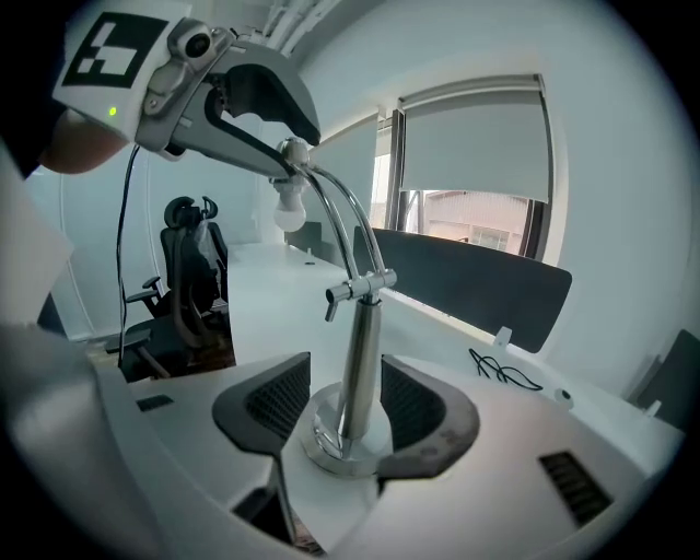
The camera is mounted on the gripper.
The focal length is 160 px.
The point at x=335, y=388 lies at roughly 24.7 cm from the camera.
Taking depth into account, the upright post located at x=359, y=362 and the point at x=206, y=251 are 152.0 cm apart.
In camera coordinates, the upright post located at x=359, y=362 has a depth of 12.8 cm.
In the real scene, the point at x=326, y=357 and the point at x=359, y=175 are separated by 104.1 cm, point to point.
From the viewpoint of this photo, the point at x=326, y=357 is 34.5 cm away.
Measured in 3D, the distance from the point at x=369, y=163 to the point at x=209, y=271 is 143.8 cm.
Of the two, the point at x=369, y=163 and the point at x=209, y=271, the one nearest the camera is the point at x=369, y=163.
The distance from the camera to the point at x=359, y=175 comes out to 95.9 cm.
